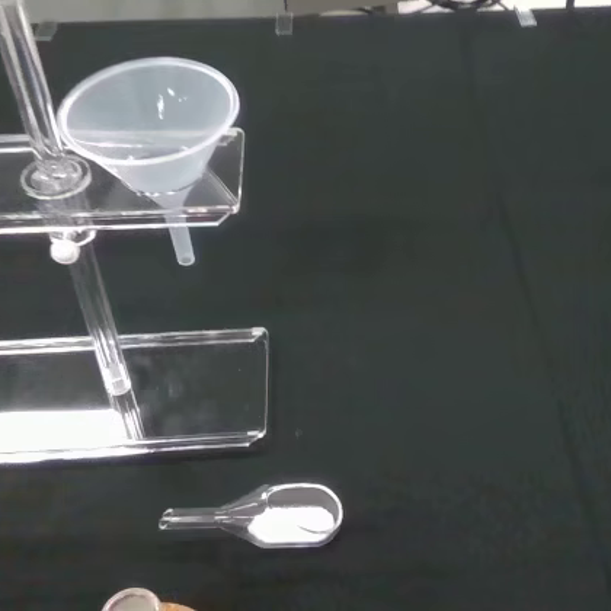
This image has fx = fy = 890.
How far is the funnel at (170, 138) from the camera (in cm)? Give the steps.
Physical size ≈ 7.7 cm
Edge pixels: (124, 184), (229, 80)
Size in the image = √((229 - 124)² + (184 - 80)²) = 148 px
Depth = focal length · physical size / size in the image = 890 · 7.7 / 148 = 46.3 cm
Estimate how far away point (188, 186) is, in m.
0.471
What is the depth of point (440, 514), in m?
0.537
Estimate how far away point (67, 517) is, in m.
0.535
